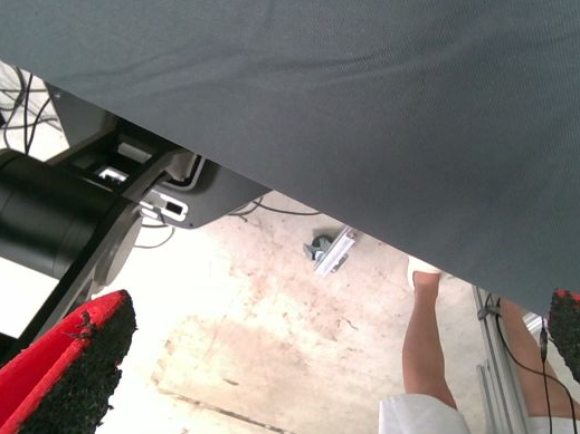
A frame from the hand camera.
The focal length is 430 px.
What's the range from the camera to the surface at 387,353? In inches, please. Approx. 69.6 in
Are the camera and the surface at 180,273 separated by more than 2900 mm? Nope
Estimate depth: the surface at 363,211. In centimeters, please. Approx. 24.1 cm
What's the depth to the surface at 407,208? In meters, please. Approx. 0.235 m
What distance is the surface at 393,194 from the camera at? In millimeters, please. Approx. 231 mm
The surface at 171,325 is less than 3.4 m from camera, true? Yep
